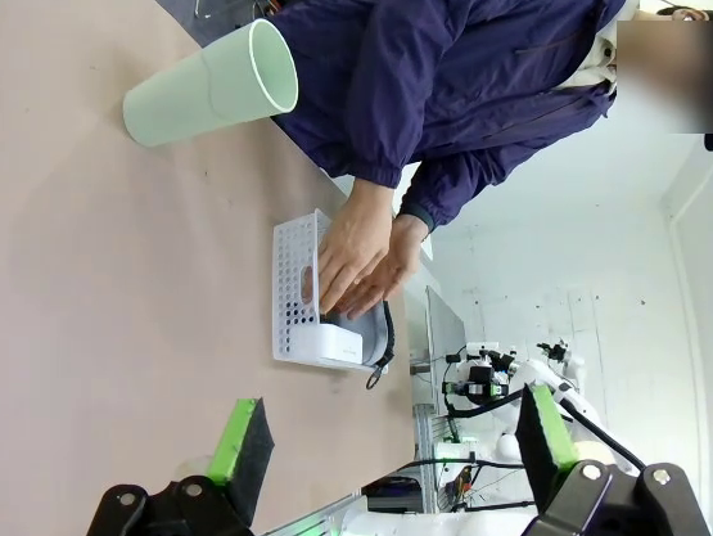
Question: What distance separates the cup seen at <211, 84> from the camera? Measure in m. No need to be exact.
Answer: 0.36m

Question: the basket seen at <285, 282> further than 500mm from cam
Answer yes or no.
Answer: yes

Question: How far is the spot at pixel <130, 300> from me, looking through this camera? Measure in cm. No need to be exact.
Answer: 39cm

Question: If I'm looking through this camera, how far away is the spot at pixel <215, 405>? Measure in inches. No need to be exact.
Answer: 19in

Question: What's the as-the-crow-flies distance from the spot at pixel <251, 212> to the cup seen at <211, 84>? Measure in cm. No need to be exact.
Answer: 27cm

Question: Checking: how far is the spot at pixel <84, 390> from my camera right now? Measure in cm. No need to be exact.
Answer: 32cm

